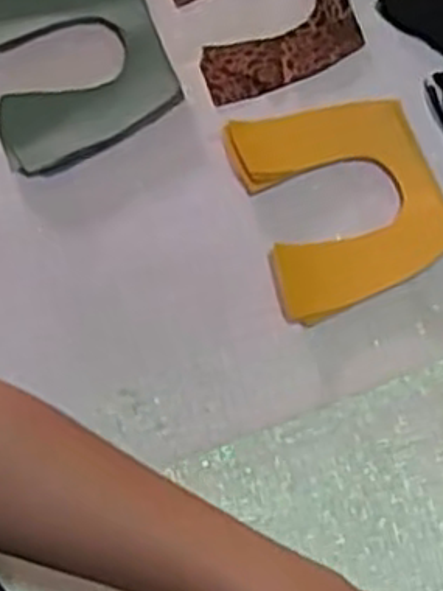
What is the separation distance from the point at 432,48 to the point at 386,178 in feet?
0.367

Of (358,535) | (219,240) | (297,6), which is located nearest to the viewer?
(358,535)

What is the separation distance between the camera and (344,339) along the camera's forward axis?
2.141 feet

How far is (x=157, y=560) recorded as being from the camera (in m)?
0.401

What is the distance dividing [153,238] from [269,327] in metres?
0.100

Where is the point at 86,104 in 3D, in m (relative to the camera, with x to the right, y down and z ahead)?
(-0.097, -0.135, 0.704)

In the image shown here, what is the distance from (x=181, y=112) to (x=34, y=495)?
0.385 metres

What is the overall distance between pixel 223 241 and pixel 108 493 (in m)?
0.301

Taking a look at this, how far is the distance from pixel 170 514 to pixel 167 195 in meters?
0.323

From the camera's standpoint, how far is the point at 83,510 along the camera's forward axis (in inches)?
15.60

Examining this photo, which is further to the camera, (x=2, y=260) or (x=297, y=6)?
(x=297, y=6)

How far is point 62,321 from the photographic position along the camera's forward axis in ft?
2.143

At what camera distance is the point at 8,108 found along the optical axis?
0.696m

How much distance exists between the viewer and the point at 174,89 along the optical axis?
2.361ft

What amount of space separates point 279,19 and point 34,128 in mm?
201

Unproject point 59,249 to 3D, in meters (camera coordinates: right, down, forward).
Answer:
(-0.111, -0.031, 0.666)

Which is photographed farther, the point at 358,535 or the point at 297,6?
the point at 297,6

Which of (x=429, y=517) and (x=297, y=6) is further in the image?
(x=297, y=6)

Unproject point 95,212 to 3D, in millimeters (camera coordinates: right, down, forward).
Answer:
(-88, -57, 675)

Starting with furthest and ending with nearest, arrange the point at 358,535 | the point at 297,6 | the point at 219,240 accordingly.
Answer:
the point at 297,6 → the point at 219,240 → the point at 358,535

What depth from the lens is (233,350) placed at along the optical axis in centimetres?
65.0

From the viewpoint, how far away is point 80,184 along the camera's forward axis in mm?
686

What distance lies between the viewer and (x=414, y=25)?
2.472 feet
